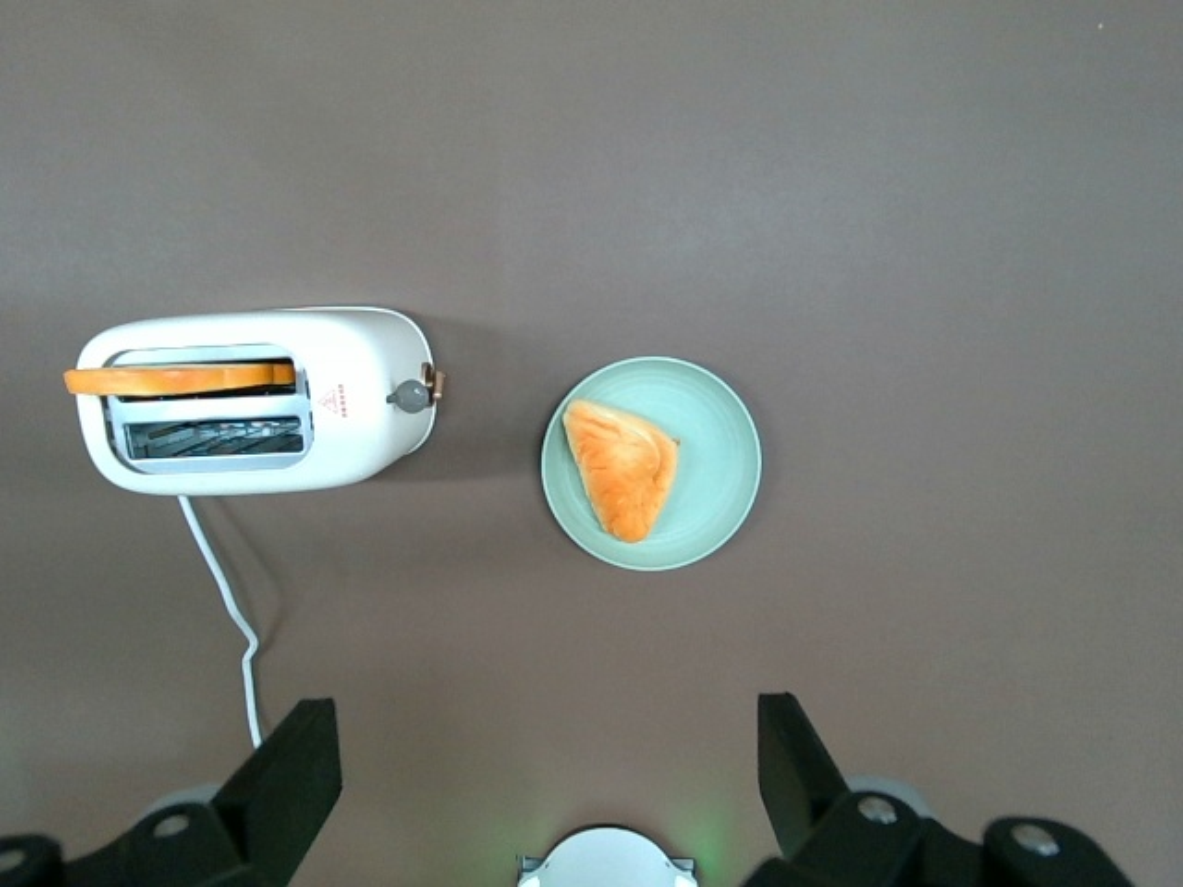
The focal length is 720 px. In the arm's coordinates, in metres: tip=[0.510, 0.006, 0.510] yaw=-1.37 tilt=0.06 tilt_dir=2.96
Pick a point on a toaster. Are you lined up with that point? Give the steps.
Toaster: at (285, 398)
Where the gripper would land: (602, 404)
Error right in the image ≈ -0.221 m
Error up in the image ≈ 0.027 m
Image right, in the arm's axes = (cos(yaw), sin(yaw)) = (cos(-1.37), sin(-1.37)) = (0.199, -0.980)
Image up, in the arm's axes = (-sin(yaw), cos(yaw)) = (0.980, 0.199)
Move = error right * image right + error up * image up = -0.221 * (0.199, -0.980) + 0.027 * (0.980, 0.199) = (-0.018, 0.222) m
Goal = tip + move = (0.510, 0.006) + (-0.018, 0.222) = (0.492, 0.228) m
Length of the move = sqrt((-0.018)^2 + 0.222^2) = 0.223 m
Lined up (within 0.02 m)? 0.223 >= 0.02, so no
